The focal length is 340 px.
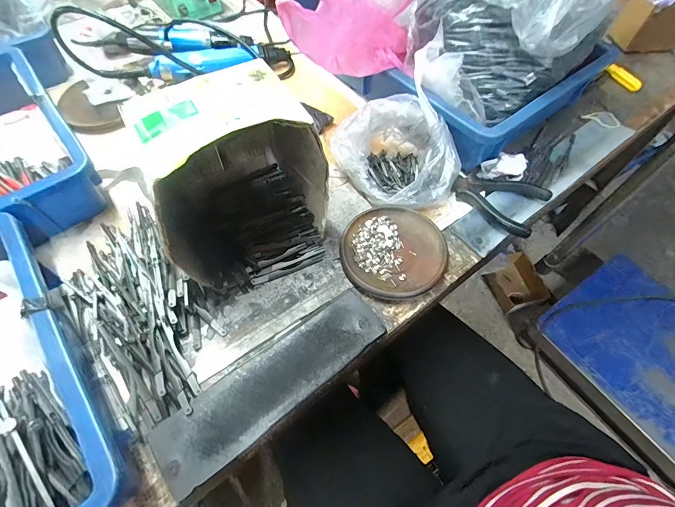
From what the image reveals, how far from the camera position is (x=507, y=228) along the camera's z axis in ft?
1.244

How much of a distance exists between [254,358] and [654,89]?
72.5cm

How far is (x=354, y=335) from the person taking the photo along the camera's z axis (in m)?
0.323

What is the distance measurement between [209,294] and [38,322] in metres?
0.131

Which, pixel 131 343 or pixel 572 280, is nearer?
pixel 131 343

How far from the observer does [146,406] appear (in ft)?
0.961

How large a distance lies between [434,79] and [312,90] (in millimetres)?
213

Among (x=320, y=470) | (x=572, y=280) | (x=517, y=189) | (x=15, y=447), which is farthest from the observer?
(x=572, y=280)

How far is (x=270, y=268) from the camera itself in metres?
0.366

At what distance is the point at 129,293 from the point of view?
32.0 centimetres

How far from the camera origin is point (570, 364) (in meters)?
0.833

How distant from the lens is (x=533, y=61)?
40.2 cm

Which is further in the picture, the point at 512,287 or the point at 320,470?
the point at 512,287

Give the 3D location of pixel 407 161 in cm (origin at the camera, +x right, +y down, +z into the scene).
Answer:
(9.0, -11.7, 43.9)

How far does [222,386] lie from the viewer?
11.70 inches

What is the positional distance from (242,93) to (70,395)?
0.815 ft

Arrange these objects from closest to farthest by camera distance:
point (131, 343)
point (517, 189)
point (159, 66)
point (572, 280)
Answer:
point (131, 343)
point (517, 189)
point (159, 66)
point (572, 280)

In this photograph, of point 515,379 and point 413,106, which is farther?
point 515,379

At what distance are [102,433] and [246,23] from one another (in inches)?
25.60

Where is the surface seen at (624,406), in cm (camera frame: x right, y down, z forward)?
(64.2, 34.1, 77.0)

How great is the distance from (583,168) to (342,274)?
341 mm

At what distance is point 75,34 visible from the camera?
55.6 centimetres

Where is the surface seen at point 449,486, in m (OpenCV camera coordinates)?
(0.118, 0.245, 0.363)
